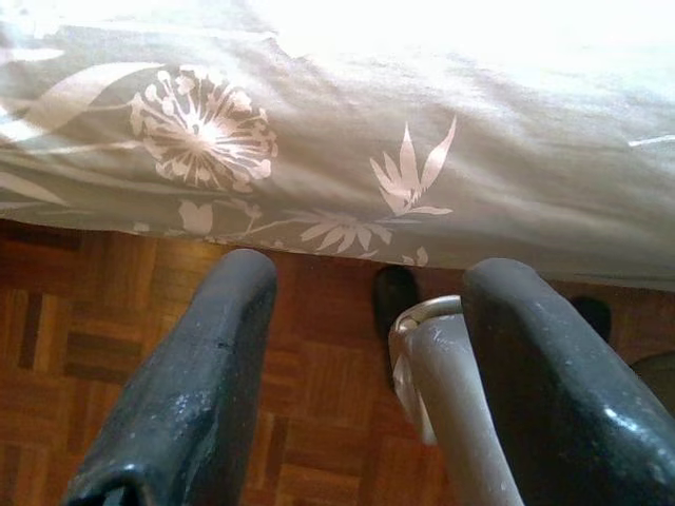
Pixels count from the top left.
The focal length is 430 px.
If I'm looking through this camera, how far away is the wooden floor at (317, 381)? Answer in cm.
In camera coordinates, the wooden floor at (317, 381) has a depth of 69 centimeters.
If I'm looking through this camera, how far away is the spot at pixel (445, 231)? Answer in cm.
In camera coordinates, the spot at pixel (445, 231) has a depth of 27 centimeters.
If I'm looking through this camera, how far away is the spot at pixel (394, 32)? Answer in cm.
In camera coordinates, the spot at pixel (394, 32) has a depth of 22 centimeters.
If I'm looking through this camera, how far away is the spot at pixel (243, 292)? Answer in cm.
In camera coordinates, the spot at pixel (243, 292) has a depth of 8 centimeters.
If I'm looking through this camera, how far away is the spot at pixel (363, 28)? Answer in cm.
In camera coordinates, the spot at pixel (363, 28) has a depth of 22 centimeters.
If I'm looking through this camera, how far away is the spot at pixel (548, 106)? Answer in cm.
In camera coordinates, the spot at pixel (548, 106) has a depth of 22 centimeters.
